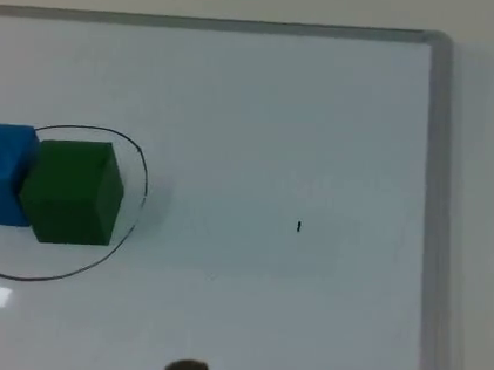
Output the position of the circle relative to the camera: x, y, z in cm, axes x right, y down, z forward.

(-15.5, 2.4, 48.6)

